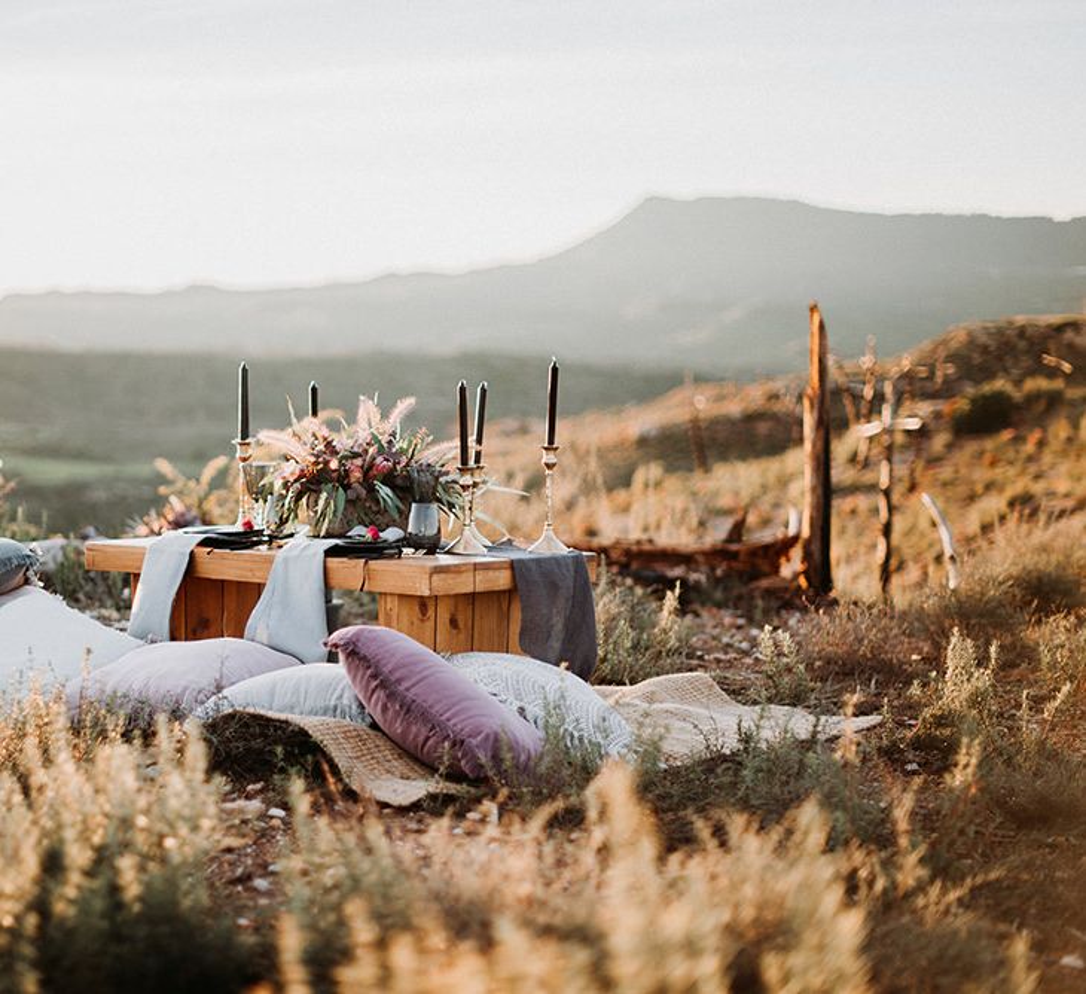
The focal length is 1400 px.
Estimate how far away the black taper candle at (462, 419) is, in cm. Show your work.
Edge pixels: (461, 381), (465, 467)
True size ~ 36.5 cm
Apparent size = sqrt((465 - 461)**2 + (467 - 381)**2) = 86 px
Depth = focal length * true size / apparent size = 1400 * 36.5 / 86 = 594.2 cm
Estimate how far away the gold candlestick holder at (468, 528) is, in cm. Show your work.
Edge pixels: (469, 466), (469, 556)
True size ~ 38.3 cm
Apparent size = 556 - 466 = 90 px
Depth = focal length * true size / apparent size = 1400 * 38.3 / 90 = 595.8 cm
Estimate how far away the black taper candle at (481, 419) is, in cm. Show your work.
Edge pixels: (482, 381), (477, 467)
True size ~ 37.9 cm
Apparent size = sqrt((482 - 477)**2 + (467 - 381)**2) = 86 px
Depth = focal length * true size / apparent size = 1400 * 37.9 / 86 = 617.0 cm
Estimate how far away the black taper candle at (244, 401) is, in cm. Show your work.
Edge pixels: (243, 362), (243, 442)
True size ~ 38.4 cm
Apparent size = 442 - 362 = 80 px
Depth = focal length * true size / apparent size = 1400 * 38.4 / 80 = 672.0 cm
